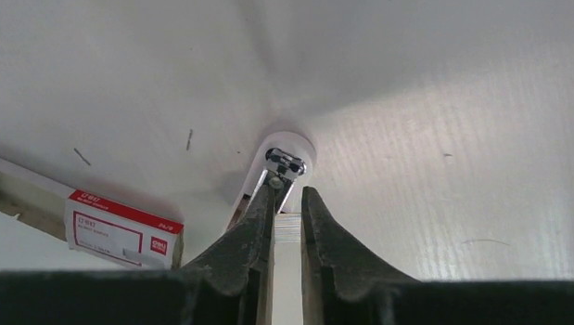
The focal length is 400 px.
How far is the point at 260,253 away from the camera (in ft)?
0.284

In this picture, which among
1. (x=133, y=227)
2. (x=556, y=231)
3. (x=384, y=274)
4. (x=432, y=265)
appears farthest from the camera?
(x=133, y=227)

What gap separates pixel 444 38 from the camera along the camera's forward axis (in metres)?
0.144

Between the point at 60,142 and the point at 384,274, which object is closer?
the point at 384,274

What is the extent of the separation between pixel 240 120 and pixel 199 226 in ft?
0.248

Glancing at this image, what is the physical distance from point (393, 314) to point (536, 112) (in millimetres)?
149

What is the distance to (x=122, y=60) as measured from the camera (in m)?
0.182

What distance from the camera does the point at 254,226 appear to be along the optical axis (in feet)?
0.335

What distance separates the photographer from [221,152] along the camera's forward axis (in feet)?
0.645

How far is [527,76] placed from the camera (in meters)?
0.143

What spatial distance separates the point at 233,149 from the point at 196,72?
1.58 inches

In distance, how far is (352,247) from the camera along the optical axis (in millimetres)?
89

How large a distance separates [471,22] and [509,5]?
0.013m

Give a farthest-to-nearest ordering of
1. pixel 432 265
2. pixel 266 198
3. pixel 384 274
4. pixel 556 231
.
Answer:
1. pixel 432 265
2. pixel 556 231
3. pixel 266 198
4. pixel 384 274

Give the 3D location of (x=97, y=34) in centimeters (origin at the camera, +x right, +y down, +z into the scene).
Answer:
(-8.5, -5.8, 17.9)

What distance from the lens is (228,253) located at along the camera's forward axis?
0.086m

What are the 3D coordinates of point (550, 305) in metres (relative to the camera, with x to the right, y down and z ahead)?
(0.022, 0.012, 0.032)

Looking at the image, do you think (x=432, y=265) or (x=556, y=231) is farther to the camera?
(x=432, y=265)

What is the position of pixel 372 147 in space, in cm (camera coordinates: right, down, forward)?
(3.8, -0.7, 17.4)

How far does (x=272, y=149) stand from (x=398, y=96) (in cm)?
6.0

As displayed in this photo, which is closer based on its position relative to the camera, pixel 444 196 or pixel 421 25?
pixel 421 25

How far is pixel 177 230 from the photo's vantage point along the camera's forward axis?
0.731 ft
